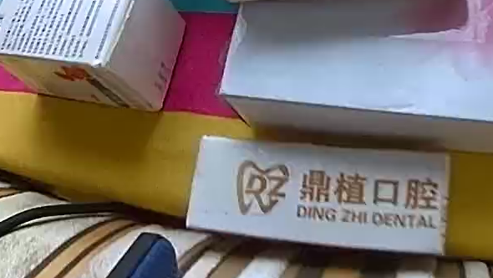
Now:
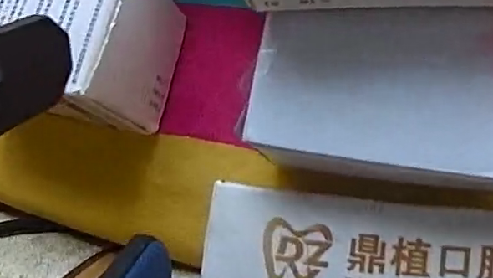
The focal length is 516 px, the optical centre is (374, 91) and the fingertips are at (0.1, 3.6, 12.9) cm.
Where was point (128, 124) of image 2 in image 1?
[138, 102]
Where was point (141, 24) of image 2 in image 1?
[149, 20]
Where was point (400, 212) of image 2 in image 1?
[343, 154]
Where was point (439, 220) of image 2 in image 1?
[374, 160]
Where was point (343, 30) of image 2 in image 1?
[294, 13]
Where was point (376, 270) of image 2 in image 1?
[322, 199]
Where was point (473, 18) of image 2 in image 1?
out of view
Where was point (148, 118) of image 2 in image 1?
[154, 97]
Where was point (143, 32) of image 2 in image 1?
[150, 26]
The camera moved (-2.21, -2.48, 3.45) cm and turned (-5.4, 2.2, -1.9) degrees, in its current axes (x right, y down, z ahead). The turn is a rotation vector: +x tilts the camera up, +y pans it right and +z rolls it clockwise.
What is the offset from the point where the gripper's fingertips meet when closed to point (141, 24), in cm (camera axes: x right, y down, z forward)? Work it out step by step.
In image 1: (149, 20)
Lens distortion: noticeable, but triangulation still works here
With the camera's turn undone = (149, 20) rotated by (5.4, -2.2, 1.9) degrees = (124, -40)
Disparity in y = -40 - 24 = -64 px
Pixels from centre = -40 - 91 = -131 px
Depth = (focal length * move down - pixels from centre * move ahead) / disparity = (516 * (-2.48) - (-131) * 3.45) / (-64) = (-1279.68 - (-451.95)) / (-64) = -827.73 / (-64) = 12.9 cm
Right of the camera: about -6.3 cm
Down from the camera: about -1.8 cm
Offset = (right, down, depth) - fingertips = (-6.3, -1.8, 12.9) - (0.1, 3.6, 12.9) = (-6.4, -5.4, 0.0) cm
Between the fingers? no
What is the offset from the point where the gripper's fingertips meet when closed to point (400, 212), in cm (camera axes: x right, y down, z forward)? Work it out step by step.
In image 1: (343, 154)
Lens distortion: small
With the camera's turn undone = (343, 154) rotated by (5.4, -2.2, 1.9) degrees = (322, 104)
Disparity in y = 104 - 212 = -108 px
Pixels from centre = 104 - 91 = 13 px
Depth = (focal length * move down - pixels from centre * move ahead) / disparity = (516 * (-2.48) - 13 * 3.45) / (-108) = (-1279.68 - 44.85) / (-108) = -1324.53 / (-108) = 12.3 cm
Right of the camera = (x - centre x) * depth / focal length = (400 - 374) * 12.3 / 516 = 0.6 cm
Down from the camera = (y - centre y) * depth / focal length = (212 - 91) * 12.3 / 516 = 2.9 cm
Offset = (right, down, depth) - fingertips = (0.6, 2.9, 12.3) - (0.1, 3.6, 12.9) = (0.5, -0.7, -0.6) cm
Between the fingers? yes
